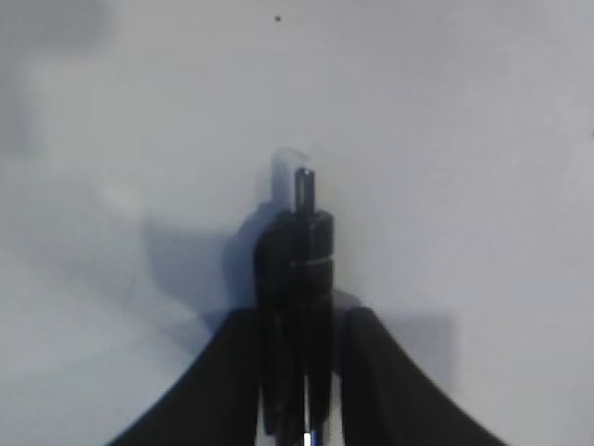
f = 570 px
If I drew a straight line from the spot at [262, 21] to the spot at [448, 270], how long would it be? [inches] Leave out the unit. 2.5
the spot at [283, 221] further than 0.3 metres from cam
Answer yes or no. No
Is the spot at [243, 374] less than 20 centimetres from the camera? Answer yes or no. Yes
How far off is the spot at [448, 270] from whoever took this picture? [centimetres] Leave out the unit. 12.0
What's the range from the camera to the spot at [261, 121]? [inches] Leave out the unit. 4.3
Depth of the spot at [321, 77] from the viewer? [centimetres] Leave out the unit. 10.8
